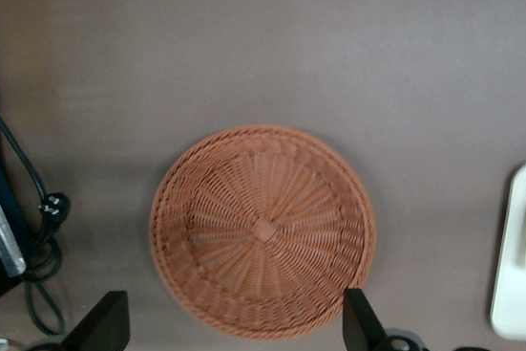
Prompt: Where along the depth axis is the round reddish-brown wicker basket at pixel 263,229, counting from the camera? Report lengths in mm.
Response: The round reddish-brown wicker basket at pixel 263,229 sits about 519 mm away.

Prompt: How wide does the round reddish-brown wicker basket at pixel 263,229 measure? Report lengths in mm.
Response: About 291 mm.

